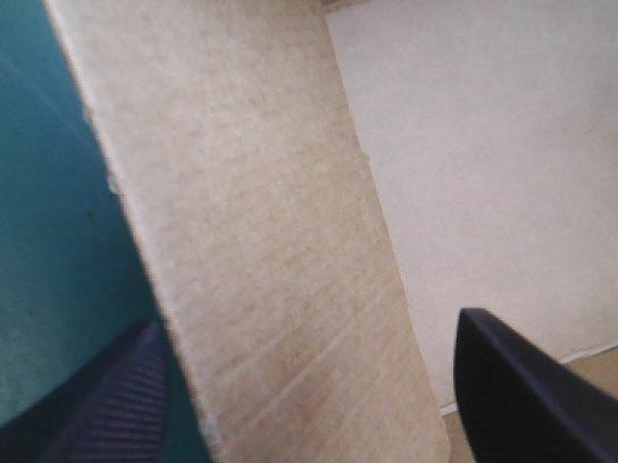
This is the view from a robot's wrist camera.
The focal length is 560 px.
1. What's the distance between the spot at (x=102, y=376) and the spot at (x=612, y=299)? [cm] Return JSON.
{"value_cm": 23.5}
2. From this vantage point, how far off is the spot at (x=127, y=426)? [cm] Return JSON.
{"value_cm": 9.7}
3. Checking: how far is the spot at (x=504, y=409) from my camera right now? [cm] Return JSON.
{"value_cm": 9.5}
